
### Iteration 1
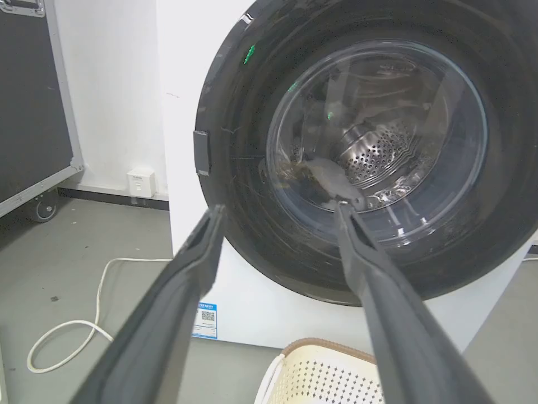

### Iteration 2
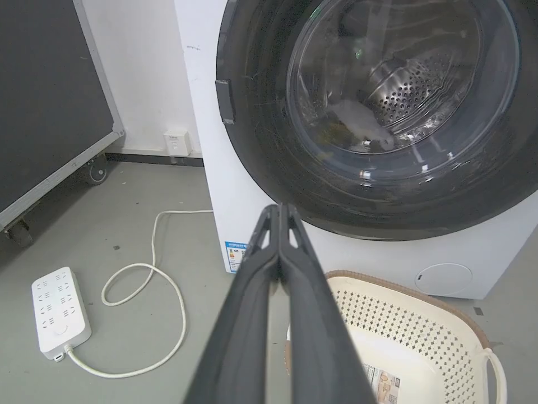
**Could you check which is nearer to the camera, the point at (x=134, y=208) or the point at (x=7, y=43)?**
Going with the point at (x=7, y=43).

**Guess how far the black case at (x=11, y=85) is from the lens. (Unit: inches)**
28.1 in.

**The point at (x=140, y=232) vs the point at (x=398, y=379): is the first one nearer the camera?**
No

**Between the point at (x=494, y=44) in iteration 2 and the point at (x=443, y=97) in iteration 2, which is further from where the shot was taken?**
The farther one is the point at (x=443, y=97) in iteration 2.

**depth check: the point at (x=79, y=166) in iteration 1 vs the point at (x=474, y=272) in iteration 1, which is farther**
The point at (x=79, y=166) in iteration 1, it's more distant.

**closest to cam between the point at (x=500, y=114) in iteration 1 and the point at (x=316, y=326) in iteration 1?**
The point at (x=500, y=114) in iteration 1 is closer to the camera.

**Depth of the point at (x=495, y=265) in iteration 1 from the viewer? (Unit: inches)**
Roughly 15.0 in from the viewpoint.

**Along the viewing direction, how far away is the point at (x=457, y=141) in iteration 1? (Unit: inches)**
The depth is 15.2 in.

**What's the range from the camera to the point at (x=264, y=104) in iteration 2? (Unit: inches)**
About 16.1 in.

